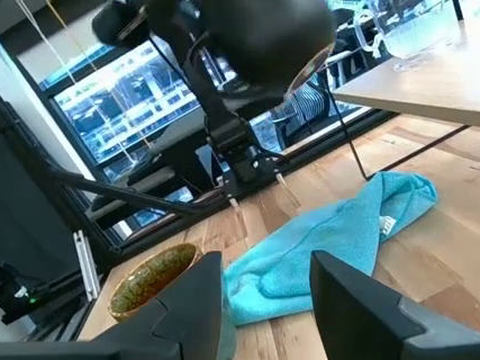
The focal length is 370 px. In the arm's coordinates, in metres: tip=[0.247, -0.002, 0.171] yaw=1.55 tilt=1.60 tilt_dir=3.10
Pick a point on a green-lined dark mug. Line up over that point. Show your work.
Green-lined dark mug: at (160, 269)
Going straight down, the gripper lands: below the image
Error right in the image ~ -0.145 m
Error up in the image ~ 0.249 m
Image right, in the arm's axes = (cos(yaw), sin(yaw)) = (cos(1.55), sin(1.55)) = (0.021, 1.000)
Image up, in the arm's axes = (-sin(yaw), cos(yaw)) = (-1.000, 0.021)
Move = error right * image right + error up * image up = -0.145 * (0.021, 1.000) + 0.249 * (-1.000, 0.021) = (-0.252, -0.140) m
Target = tip + move = (0.247, -0.002) + (-0.252, -0.140) = (-0.005, -0.142) m
Distance to move = sqrt((-0.252)**2 + (-0.140)**2) = 0.288 m
Lined up to begin with (within 0.02 m)? 0.288 >= 0.02, so no
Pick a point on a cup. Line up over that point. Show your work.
Cup: at (417, 26)
Going straight down, the gripper lands: below the image
Error right in the image ~ 0.233 m
Error up in the image ~ 0.372 m
Image right, in the arm's axes = (cos(yaw), sin(yaw)) = (cos(1.55), sin(1.55)) = (0.021, 1.000)
Image up, in the arm's axes = (-sin(yaw), cos(yaw)) = (-1.000, 0.021)
Move = error right * image right + error up * image up = 0.233 * (0.021, 1.000) + 0.372 * (-1.000, 0.021) = (-0.367, 0.241) m
Target = tip + move = (0.247, -0.002) + (-0.367, 0.241) = (-0.120, 0.239) m
Distance to move = sqrt((-0.367)**2 + 0.241**2) = 0.439 m
Lined up to begin with (within 0.02 m)? 0.439 >= 0.02, so no
